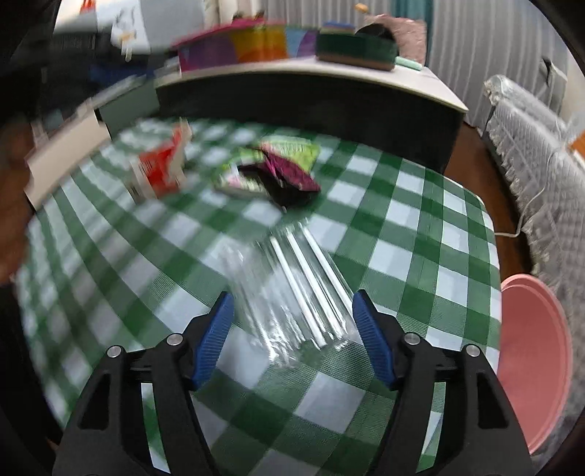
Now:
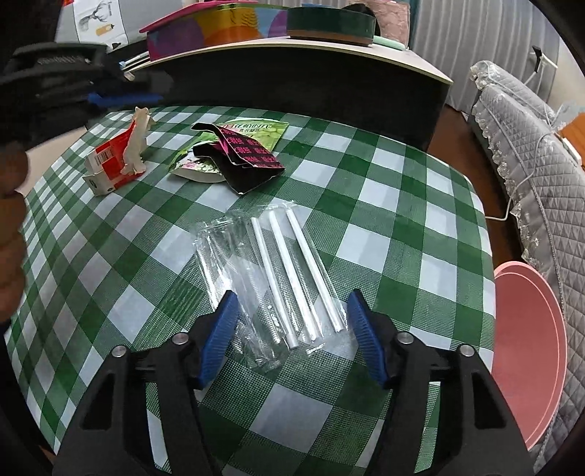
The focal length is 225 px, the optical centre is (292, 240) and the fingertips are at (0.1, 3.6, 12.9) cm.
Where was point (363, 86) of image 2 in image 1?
[387, 113]
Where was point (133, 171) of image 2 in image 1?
[175, 183]
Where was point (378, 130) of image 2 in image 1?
[401, 154]
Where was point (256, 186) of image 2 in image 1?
[296, 204]
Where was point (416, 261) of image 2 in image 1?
[433, 272]
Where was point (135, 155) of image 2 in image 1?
[178, 168]
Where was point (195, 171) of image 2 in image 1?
[241, 189]
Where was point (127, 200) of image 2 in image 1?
[171, 209]
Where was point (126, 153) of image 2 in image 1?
[170, 165]
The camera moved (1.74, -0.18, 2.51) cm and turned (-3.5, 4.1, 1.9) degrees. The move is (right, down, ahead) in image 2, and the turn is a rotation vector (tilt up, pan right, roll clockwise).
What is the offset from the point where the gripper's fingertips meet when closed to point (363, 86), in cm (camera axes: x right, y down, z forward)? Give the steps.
In image 1: (387, 113)
Lens distortion: too large to triangulate
Estimated depth ≈ 19.5 cm
Right of the camera ≈ 7.8 cm
Down from the camera ≈ -16.8 cm
Offset = (right, down, depth) - fingertips = (7.8, -16.8, 19.5) - (0.1, 3.6, 12.9) = (7.7, -20.4, 6.6) cm
Between the fingers? no
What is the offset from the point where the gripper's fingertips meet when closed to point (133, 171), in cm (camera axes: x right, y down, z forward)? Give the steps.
In image 1: (175, 183)
Lens distortion: too large to triangulate
Estimated depth ≈ 18.7 cm
Right of the camera ≈ -16.9 cm
Down from the camera ≈ -7.3 cm
Offset = (right, down, depth) - fingertips = (-16.9, -7.3, 18.7) - (0.1, 3.6, 12.9) = (-17.0, -10.9, 5.8) cm
Between the fingers? no
